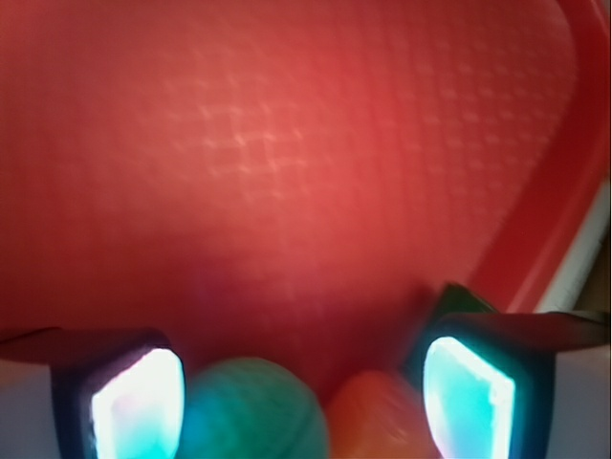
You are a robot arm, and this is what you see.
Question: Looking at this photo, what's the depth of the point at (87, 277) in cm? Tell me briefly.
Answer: Maybe 8 centimetres.

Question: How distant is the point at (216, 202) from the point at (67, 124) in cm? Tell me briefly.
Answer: Straight line: 4 centimetres.

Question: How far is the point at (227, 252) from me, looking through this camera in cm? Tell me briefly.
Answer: Its depth is about 9 centimetres.

